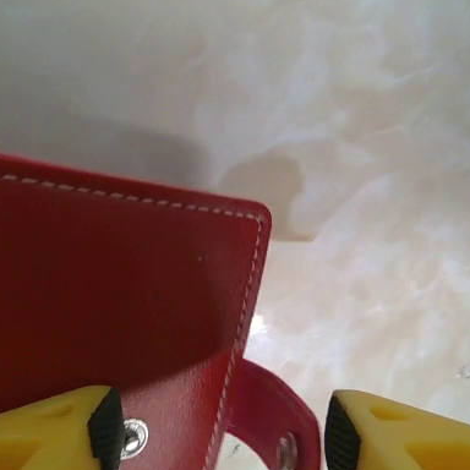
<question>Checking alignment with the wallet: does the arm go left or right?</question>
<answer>Left, that's it.</answer>
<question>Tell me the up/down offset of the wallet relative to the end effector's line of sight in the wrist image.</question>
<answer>Shift 1 inch up to line up.</answer>
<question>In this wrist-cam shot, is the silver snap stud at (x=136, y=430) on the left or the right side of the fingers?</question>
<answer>The silver snap stud at (x=136, y=430)? left.</answer>
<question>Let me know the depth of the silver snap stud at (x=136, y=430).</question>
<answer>Somewhere near 4 inches.</answer>
